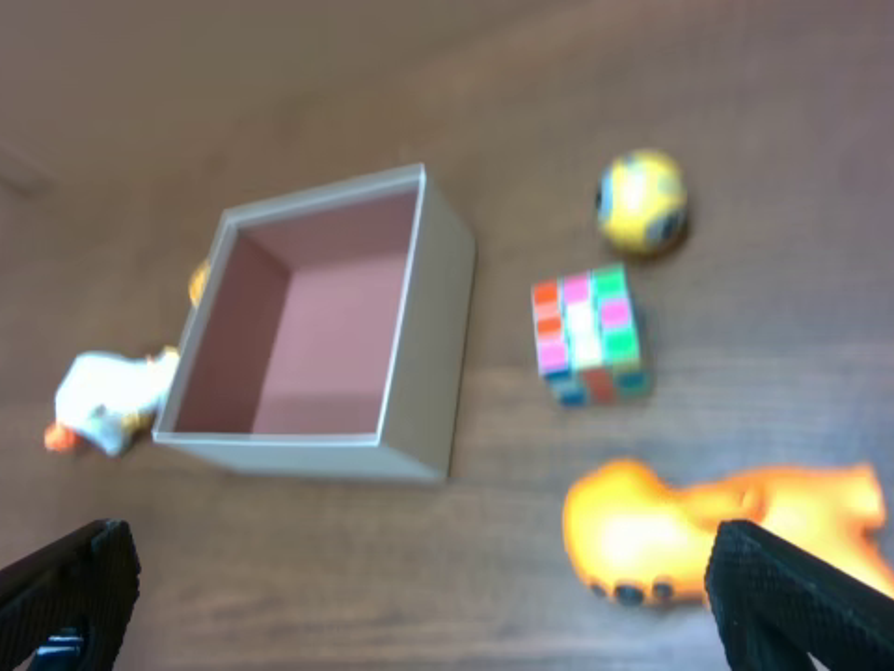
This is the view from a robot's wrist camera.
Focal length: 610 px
**Up or down in the image: which way must the round yellow toy at (639, 189) move to reach the orange rubber toy at (639, 524)?**
down

**Is the gripper to the right of the round yellow toy at (639, 189)? Write 1 for yes and 0 for no.**
0

**Please determine whether the multicoloured puzzle cube at (582, 306) exceeds 10cm in straight-line distance from the gripper's fingertips. Write 1 for yes and 0 for no.**
1

**From the orange rubber toy at (639, 524), is the gripper toward the right or left edge of the image?**
left

